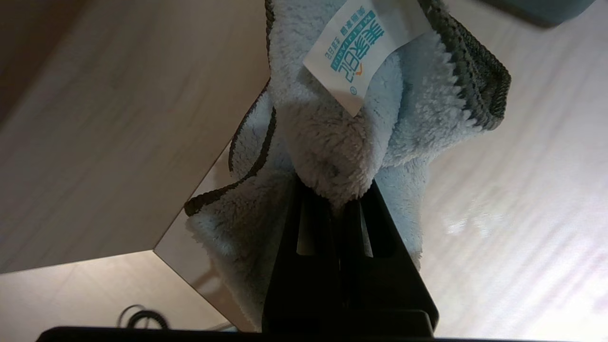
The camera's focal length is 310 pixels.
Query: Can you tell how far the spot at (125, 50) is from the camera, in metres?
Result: 0.134
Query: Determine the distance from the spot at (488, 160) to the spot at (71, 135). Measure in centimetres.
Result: 25.0
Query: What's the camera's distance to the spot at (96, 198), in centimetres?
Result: 17.1
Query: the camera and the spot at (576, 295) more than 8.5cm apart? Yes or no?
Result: yes
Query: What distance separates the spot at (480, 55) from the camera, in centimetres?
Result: 11.3
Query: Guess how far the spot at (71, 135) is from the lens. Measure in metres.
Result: 0.136
